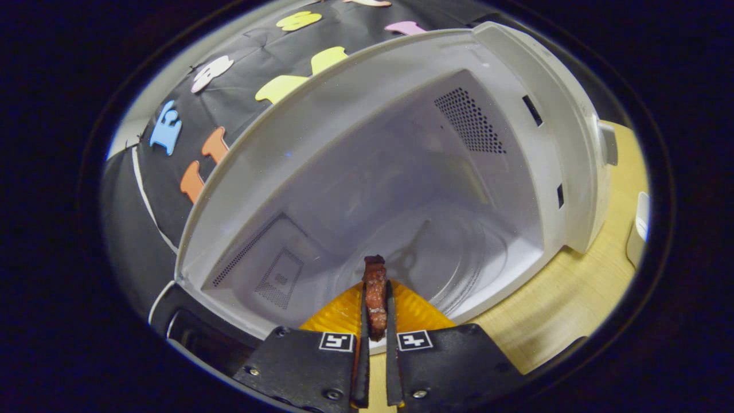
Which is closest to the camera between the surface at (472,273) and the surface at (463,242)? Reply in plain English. The nearer one is the surface at (472,273).
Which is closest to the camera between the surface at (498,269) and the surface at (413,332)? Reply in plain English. The nearer one is the surface at (413,332).
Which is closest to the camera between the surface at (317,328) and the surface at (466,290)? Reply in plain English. The nearer one is the surface at (317,328).
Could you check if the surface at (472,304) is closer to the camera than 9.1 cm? no
